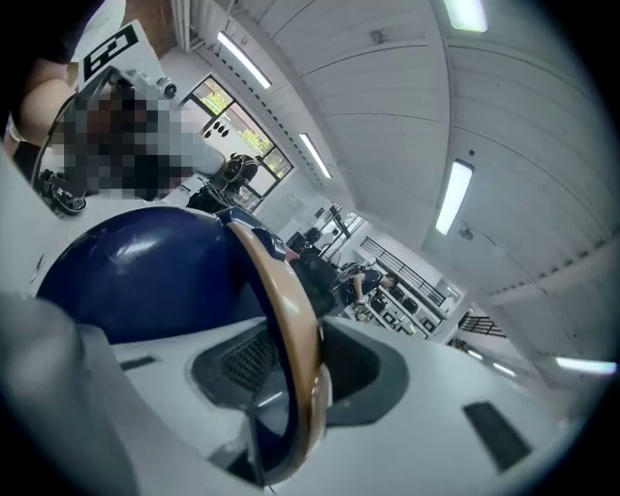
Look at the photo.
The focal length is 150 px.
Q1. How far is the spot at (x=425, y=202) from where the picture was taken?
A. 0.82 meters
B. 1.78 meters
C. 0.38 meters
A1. B.

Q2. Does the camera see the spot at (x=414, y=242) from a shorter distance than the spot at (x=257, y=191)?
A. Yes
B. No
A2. A.

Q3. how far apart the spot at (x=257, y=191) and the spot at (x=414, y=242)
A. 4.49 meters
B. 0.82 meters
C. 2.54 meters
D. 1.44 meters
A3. A.

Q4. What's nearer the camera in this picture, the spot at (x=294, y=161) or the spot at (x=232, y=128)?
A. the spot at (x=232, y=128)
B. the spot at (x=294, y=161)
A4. A.

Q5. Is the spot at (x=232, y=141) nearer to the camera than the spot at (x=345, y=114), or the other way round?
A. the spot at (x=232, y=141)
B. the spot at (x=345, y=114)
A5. B.

